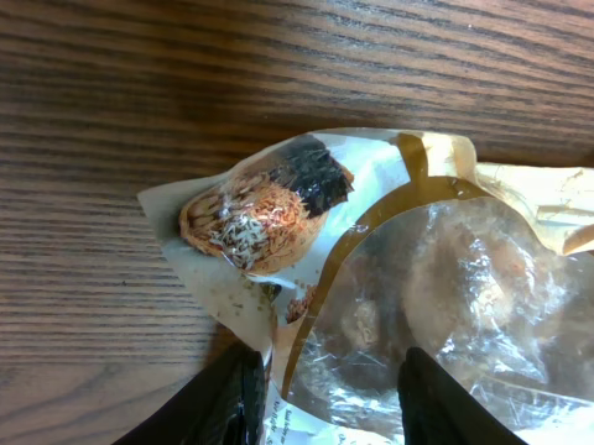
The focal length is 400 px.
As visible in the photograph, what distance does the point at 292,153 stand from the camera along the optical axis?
83 mm

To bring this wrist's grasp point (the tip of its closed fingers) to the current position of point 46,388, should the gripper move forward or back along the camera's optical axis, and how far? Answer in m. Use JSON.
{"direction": "forward", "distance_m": 0.042}

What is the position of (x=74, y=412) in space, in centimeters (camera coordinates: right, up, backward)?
(-7.6, -6.5, -14.3)

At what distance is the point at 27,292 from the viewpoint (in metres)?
0.12

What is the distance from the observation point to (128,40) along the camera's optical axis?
90 mm

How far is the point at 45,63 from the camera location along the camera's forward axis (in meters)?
0.09

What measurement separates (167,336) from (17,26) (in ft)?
0.29

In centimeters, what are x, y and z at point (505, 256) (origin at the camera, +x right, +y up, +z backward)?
(5.4, -0.9, -10.1)

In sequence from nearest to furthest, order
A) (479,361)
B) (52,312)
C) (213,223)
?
(213,223)
(479,361)
(52,312)

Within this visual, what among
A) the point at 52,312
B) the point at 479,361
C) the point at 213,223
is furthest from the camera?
the point at 52,312

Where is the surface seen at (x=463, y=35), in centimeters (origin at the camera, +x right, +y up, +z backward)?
(4.0, 4.5, -9.3)

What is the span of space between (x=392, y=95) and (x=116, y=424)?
0.14 meters

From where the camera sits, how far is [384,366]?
9.4 centimetres

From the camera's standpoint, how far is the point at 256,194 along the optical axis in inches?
3.16

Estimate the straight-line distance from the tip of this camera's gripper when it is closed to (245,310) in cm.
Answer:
2.3

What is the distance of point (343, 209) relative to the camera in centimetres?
8.8

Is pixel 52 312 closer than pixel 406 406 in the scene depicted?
No

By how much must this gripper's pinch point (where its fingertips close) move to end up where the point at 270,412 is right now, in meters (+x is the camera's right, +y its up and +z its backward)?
(-0.013, -0.011, -0.001)

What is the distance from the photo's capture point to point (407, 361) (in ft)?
0.29

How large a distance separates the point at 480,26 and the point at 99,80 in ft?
0.29

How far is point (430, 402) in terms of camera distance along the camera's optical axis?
7.0cm

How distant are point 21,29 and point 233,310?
74 millimetres

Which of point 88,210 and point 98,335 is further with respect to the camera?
point 98,335

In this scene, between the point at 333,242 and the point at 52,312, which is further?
the point at 52,312

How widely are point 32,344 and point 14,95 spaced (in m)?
0.08

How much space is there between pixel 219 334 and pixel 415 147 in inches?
3.32

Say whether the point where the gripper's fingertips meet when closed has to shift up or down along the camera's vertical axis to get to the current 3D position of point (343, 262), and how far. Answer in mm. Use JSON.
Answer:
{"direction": "up", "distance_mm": 25}
